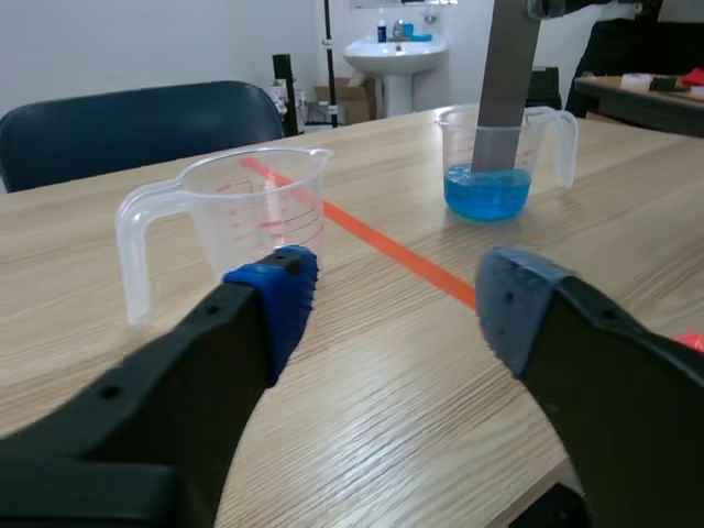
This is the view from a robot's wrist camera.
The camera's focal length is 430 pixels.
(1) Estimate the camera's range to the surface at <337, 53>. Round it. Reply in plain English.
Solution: From the viewpoint of this photo, the surface at <337, 53> is 263 cm away.
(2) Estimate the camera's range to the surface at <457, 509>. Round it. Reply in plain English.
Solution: From the viewpoint of this photo, the surface at <457, 509> is 17 cm away.
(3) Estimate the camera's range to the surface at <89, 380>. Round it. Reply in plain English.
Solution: From the viewpoint of this photo, the surface at <89, 380> is 24 cm away.
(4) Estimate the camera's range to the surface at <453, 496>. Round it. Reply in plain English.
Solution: From the viewpoint of this photo, the surface at <453, 496> is 17 cm away.
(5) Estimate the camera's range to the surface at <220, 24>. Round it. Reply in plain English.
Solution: From the viewpoint of this photo, the surface at <220, 24> is 211 cm away.
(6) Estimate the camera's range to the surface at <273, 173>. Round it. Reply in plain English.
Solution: From the viewpoint of this photo, the surface at <273, 173> is 31 cm away.
